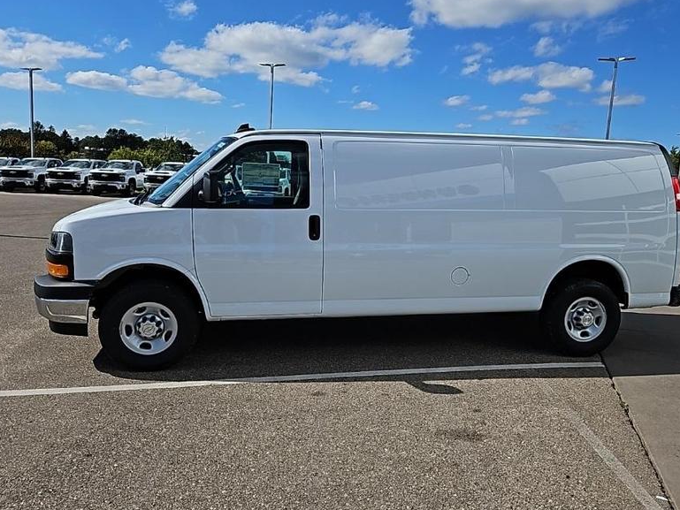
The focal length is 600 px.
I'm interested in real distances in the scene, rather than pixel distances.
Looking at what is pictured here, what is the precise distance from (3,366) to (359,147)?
3.58m

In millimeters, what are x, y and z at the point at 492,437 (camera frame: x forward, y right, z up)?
(4017, 1027, -1227)

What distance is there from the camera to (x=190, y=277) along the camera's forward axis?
5.03 m

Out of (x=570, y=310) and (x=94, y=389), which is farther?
(x=570, y=310)

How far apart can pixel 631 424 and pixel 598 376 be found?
1.04m

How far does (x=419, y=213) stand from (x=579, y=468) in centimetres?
244

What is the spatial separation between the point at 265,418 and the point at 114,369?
1723mm

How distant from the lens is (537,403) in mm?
4629

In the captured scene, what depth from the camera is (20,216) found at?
1869 cm

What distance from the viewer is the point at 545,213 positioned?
18.0 feet

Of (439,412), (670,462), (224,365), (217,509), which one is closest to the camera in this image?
(217,509)

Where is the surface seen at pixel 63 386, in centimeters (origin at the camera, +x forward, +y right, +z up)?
(482, -218, -104)

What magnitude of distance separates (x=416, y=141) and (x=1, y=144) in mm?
64363

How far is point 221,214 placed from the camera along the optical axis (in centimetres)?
499

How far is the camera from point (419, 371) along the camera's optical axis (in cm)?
528

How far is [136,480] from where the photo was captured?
342cm

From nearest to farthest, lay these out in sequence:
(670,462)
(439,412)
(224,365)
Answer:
(670,462)
(439,412)
(224,365)

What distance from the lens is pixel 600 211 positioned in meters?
5.58

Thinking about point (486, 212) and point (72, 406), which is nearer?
point (72, 406)

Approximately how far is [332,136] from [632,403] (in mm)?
3274

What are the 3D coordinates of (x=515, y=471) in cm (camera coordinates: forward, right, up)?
(358, 105, -129)

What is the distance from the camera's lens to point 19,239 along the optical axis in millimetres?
13378

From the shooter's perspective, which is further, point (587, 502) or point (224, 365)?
point (224, 365)
